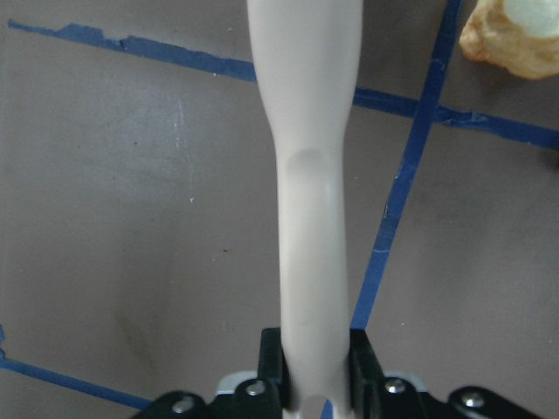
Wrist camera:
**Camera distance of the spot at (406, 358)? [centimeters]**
26.4 centimeters or so.

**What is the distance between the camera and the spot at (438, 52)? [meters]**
Looks like 0.210 meters.

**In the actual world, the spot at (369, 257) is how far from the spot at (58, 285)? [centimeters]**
About 20.8 centimeters.

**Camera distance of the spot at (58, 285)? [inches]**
The depth is 10.9 inches.

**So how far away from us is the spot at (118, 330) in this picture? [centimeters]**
Close to 28.3 centimeters.

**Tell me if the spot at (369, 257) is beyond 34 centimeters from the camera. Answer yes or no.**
no

